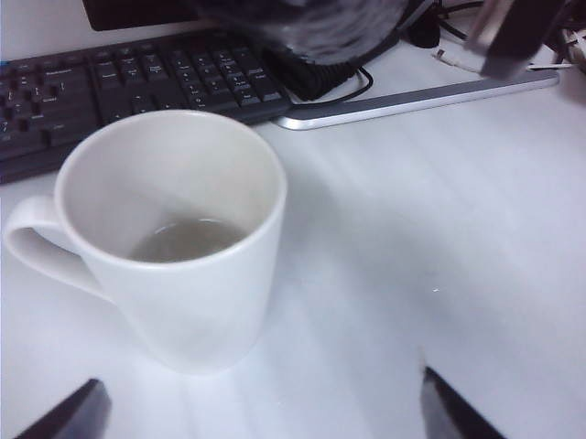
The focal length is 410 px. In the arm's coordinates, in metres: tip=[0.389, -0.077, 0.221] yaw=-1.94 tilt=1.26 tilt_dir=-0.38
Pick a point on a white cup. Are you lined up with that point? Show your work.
White cup: at (174, 239)
Going straight down, the gripper lands: below the image
Error right in the image ≈ -0.057 m
Error up in the image ≈ 0.110 m
Image right, in the arm's axes = (cos(yaw), sin(yaw)) = (cos(-1.94), sin(-1.94)) = (-0.361, -0.933)
Image up, in the arm's axes = (-sin(yaw), cos(yaw)) = (0.933, -0.361)
Move = error right * image right + error up * image up = -0.057 * (-0.361, -0.933) + 0.110 * (0.933, -0.361) = (0.123, 0.013) m
Target = tip + move = (0.389, -0.077) + (0.123, 0.013) = (0.512, -0.064) m
Length of the move = sqrt(0.123^2 + 0.013^2) = 0.124 m
Lined up (within 0.02 m)? 0.124 >= 0.02, so no
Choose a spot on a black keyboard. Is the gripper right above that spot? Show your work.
Black keyboard: at (119, 91)
Going straight down, the gripper lands: below the image
Error right in the image ≈ -0.134 m
Error up in the image ≈ 0.261 m
Image right, in the arm's axes = (cos(yaw), sin(yaw)) = (cos(-1.94), sin(-1.94)) = (-0.361, -0.933)
Image up, in the arm's axes = (-sin(yaw), cos(yaw)) = (0.933, -0.361)
Move = error right * image right + error up * image up = -0.134 * (-0.361, -0.933) + 0.261 * (0.933, -0.361) = (0.292, 0.031) m
Target = tip + move = (0.389, -0.077) + (0.292, 0.031) = (0.681, -0.046) m
Length of the move = sqrt(0.292^2 + 0.031^2) = 0.294 m
Lined up (within 0.02 m)? 0.294 >= 0.02, so no
